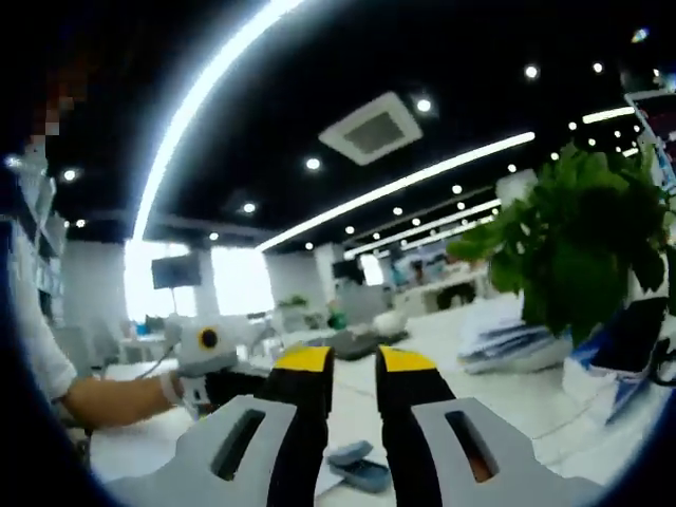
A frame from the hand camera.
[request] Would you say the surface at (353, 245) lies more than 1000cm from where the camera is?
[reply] Nope.
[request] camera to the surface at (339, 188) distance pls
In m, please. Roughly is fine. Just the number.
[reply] 3.99
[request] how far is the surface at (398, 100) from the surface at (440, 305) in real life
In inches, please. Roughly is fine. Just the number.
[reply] 110
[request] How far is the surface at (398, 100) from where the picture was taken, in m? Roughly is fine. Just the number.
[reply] 1.92
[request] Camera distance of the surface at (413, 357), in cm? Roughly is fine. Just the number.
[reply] 9
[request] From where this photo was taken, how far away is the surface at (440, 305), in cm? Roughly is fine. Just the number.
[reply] 309
